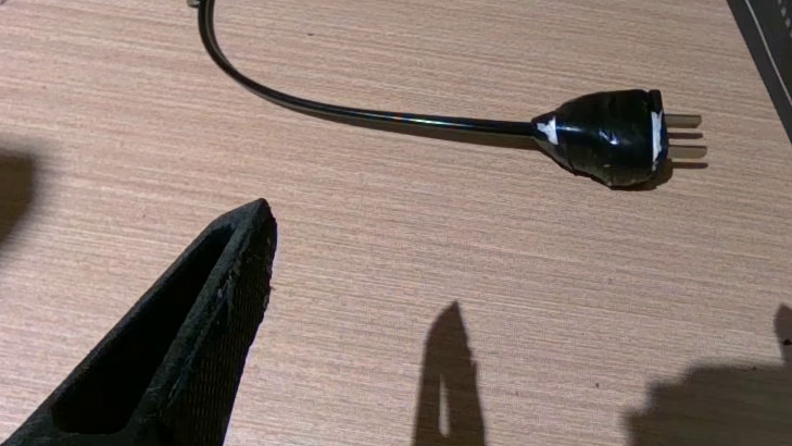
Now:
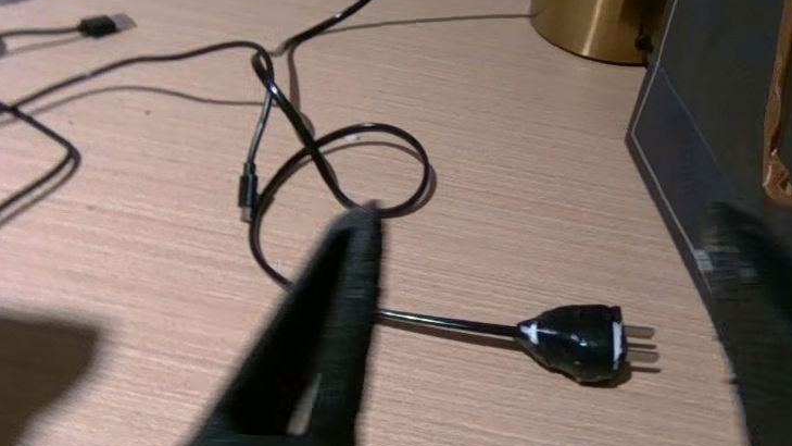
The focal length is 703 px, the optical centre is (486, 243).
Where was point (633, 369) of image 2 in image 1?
[675, 166]
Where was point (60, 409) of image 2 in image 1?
[5, 256]
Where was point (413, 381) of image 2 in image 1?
[412, 195]
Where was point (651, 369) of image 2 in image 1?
[696, 164]
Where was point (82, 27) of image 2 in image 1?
out of view
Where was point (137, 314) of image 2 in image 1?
[77, 135]
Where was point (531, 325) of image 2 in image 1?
[550, 122]
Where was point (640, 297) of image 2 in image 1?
[684, 73]
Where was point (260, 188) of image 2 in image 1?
out of view
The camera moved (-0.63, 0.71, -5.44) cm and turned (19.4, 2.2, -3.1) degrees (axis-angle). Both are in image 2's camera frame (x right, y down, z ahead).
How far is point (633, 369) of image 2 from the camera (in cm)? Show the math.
Match in image 1: (675, 166)
Lens distortion: small
Without the rotation = (675, 166) rotated by (-19.4, -2.2, 3.1) degrees = (647, 417)
Shift in y = 417 - 369 = 48 px
Pixels from centre = 417 - 243 = 174 px
Depth = (focal length × move down - pixels from centre × move ahead) / shift = (703 × 0.71 - 174 × (-5.44)) / 48 = (499.13 - (-946.56)) / 48 = 1445.69 / 48 = 30.1 cm
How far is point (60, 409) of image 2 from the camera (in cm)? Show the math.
Match in image 1: (5, 256)
Lens distortion: small
Without the rotation = (5, 256) rotated by (-19.4, -2.2, 3.1) degrees = (-74, 479)
Shift in x = -74 - 60 = -134 px
Pixels from centre = -74 - 486 = -560 px
Depth = (focal length × move right - pixels from centre × move ahead) / shift = (703 × (-0.63) - (-560) × (-5.44)) / (-134) = (-442.89 - 3046.4) / (-134) = -3489.29 / (-134) = 26.0 cm
